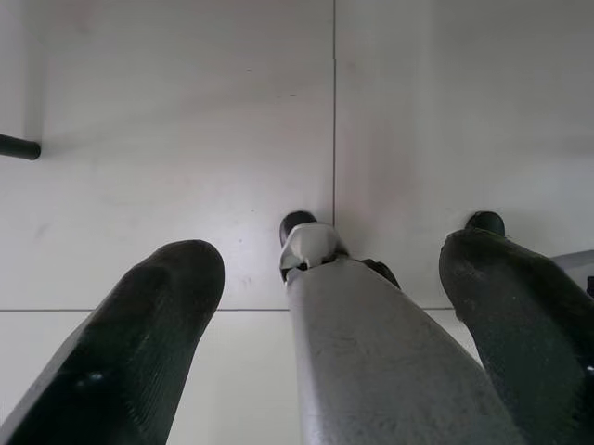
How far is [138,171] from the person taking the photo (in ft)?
2.030

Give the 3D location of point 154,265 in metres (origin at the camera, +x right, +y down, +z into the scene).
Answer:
(-0.030, 0.009, 0.079)

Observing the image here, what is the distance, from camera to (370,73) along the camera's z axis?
60.6cm

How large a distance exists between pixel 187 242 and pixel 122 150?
0.592 metres

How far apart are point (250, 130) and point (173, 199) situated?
0.170 m

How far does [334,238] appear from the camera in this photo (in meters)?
0.336

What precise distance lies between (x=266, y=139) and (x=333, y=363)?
519mm

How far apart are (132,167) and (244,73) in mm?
238

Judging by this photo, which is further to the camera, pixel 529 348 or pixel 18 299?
pixel 18 299

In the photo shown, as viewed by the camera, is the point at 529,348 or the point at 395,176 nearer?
the point at 529,348

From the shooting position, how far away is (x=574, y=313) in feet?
0.206

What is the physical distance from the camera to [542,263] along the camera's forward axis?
0.074 m

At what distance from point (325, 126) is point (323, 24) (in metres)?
0.159

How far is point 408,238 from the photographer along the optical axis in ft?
2.076

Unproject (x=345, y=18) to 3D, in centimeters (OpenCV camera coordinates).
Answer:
(7.4, -32.5, 59.6)

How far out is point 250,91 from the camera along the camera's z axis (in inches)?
23.88

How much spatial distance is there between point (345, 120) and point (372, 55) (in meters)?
0.111

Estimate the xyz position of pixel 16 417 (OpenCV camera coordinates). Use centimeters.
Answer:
(-4.0, 2.8, 5.4)

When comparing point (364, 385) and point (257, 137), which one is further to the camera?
point (257, 137)

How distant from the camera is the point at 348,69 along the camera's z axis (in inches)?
23.79

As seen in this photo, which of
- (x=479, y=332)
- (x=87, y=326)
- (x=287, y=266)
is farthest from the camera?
(x=287, y=266)

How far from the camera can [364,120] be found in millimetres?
614

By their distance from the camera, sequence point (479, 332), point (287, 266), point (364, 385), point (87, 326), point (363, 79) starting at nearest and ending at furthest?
point (87, 326) → point (479, 332) → point (364, 385) → point (287, 266) → point (363, 79)
